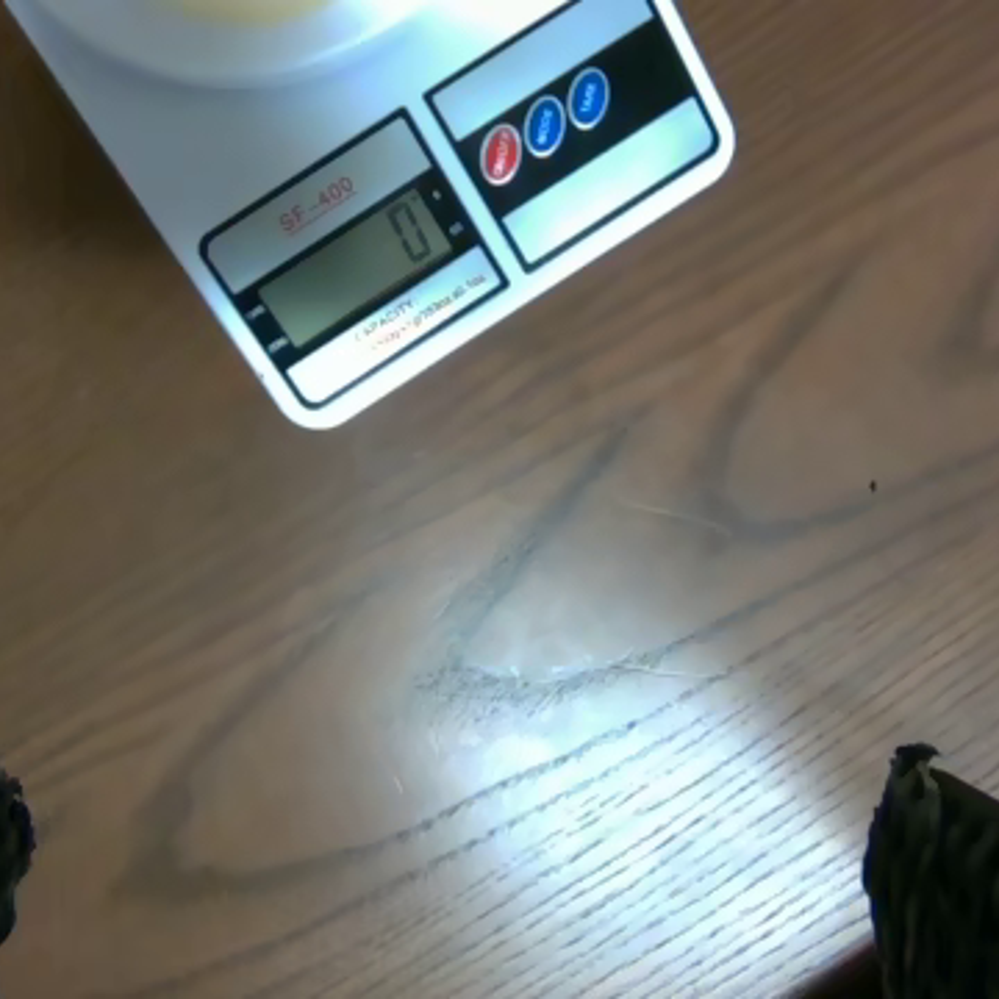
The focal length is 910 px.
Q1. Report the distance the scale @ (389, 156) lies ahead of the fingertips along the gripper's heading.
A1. The scale @ (389, 156): 0.188 m.

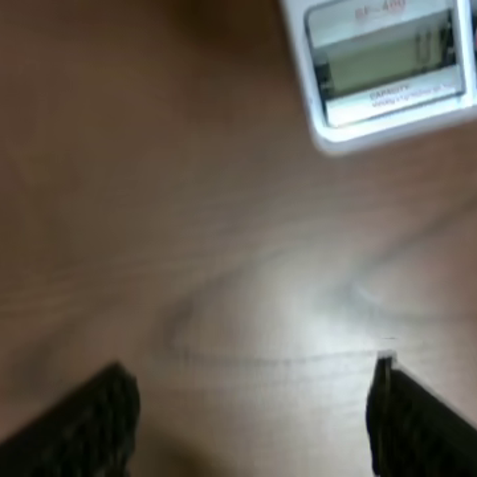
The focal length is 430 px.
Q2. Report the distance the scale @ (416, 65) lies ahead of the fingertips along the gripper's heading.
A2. The scale @ (416, 65): 0.142 m.

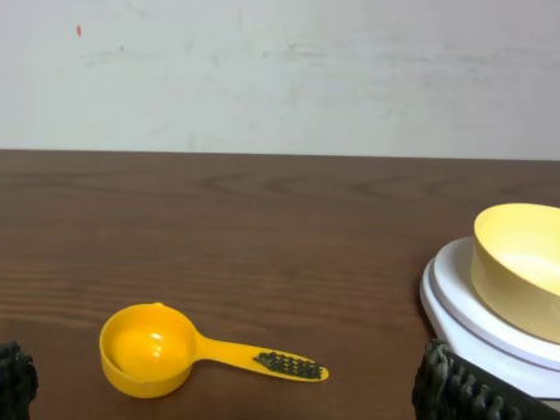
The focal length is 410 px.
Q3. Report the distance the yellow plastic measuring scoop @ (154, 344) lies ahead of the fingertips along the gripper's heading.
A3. The yellow plastic measuring scoop @ (154, 344): 0.151 m.

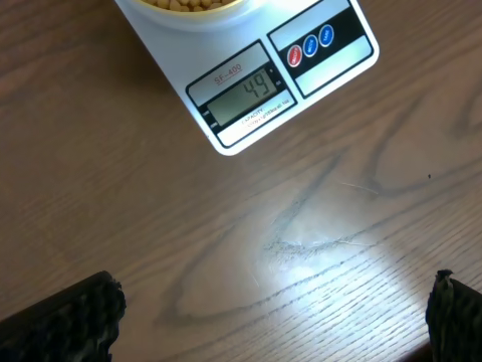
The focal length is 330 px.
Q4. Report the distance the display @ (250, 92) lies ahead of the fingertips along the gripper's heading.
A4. The display @ (250, 92): 0.183 m.

